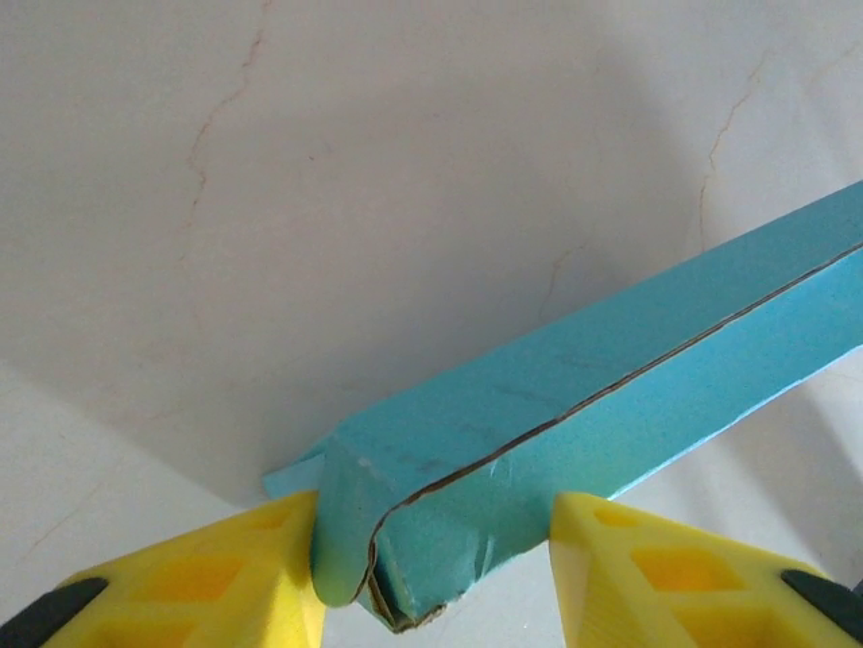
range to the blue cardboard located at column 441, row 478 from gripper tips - 21 millimeters
